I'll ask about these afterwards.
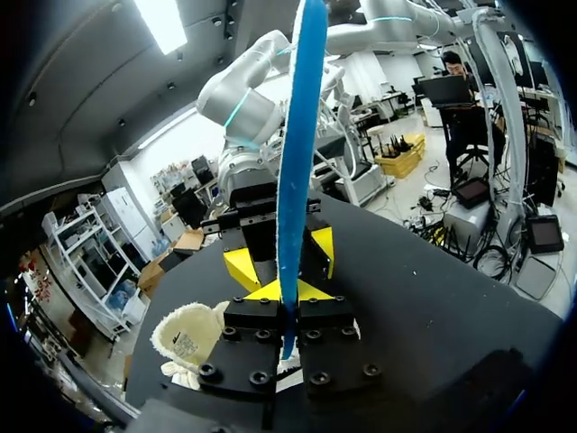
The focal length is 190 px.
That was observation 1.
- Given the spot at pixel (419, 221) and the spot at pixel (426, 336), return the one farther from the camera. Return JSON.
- {"estimate": "spot at pixel (419, 221)"}
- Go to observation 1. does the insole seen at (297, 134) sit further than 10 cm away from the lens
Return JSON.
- {"estimate": false}
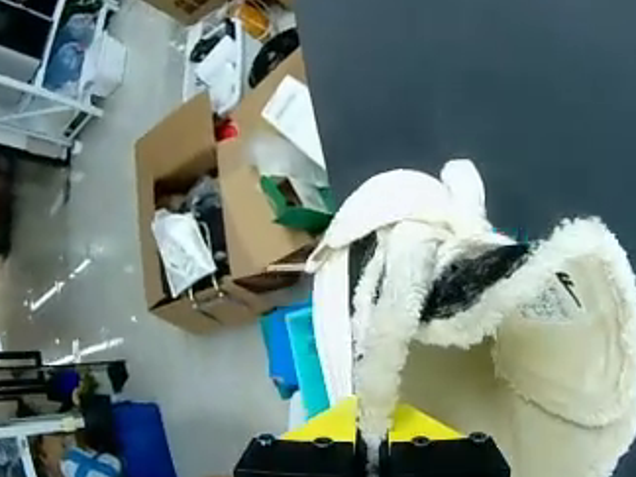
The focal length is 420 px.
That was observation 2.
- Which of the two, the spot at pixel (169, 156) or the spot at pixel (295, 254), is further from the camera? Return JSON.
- {"estimate": "spot at pixel (169, 156)"}
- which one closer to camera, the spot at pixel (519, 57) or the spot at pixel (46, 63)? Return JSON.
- {"estimate": "spot at pixel (519, 57)"}
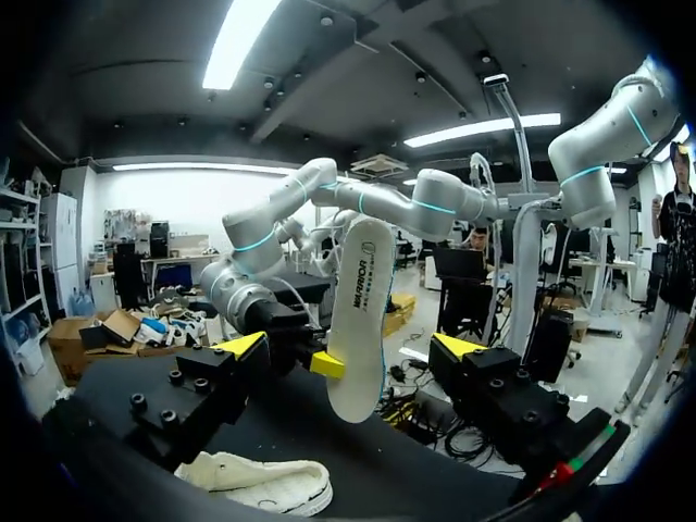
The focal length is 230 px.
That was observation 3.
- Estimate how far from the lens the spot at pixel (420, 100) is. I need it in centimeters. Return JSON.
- {"estimate_cm": 305.0}
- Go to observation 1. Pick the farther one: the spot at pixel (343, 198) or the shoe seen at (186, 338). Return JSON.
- {"estimate": "spot at pixel (343, 198)"}
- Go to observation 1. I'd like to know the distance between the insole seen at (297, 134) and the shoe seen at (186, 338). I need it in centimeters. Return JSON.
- {"estimate_cm": 20.3}
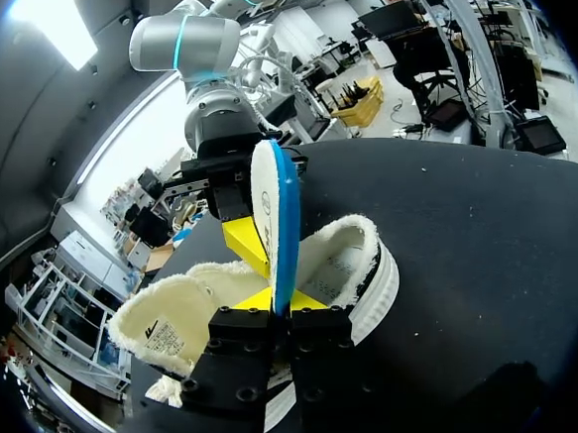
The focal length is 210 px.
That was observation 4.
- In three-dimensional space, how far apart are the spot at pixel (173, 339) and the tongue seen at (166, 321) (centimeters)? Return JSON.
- {"estimate_cm": 1.3}
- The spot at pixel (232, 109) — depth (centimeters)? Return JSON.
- {"estimate_cm": 21.6}
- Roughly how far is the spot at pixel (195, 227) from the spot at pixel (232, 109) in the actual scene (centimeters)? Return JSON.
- {"estimate_cm": 43.7}
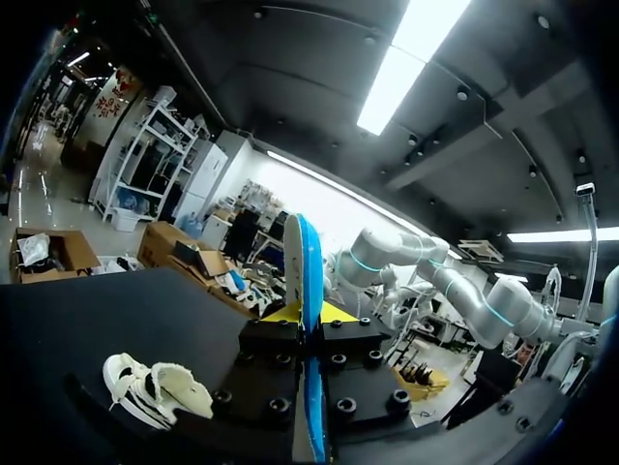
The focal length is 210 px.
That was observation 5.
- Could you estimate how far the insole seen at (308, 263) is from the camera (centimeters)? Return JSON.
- {"estimate_cm": 10.1}
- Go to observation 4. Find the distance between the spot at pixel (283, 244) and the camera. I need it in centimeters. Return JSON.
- {"estimate_cm": 8.1}
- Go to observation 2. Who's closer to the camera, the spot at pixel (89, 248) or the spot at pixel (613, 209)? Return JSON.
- {"estimate": "spot at pixel (613, 209)"}
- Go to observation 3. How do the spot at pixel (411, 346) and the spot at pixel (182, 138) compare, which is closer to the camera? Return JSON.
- {"estimate": "spot at pixel (411, 346)"}
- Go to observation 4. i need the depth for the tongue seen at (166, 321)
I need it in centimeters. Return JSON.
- {"estimate_cm": 10.8}
